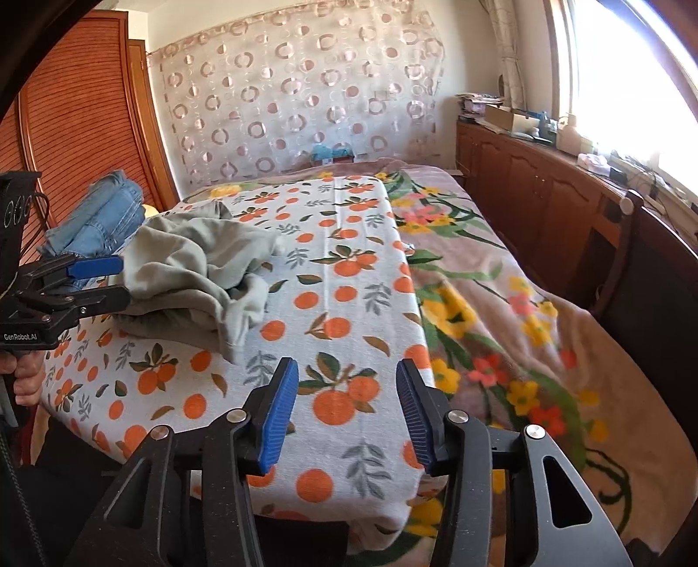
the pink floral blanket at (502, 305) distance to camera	54.9 cm.
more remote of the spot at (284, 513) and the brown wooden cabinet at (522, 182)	The brown wooden cabinet at (522, 182).
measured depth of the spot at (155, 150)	156.8 cm.
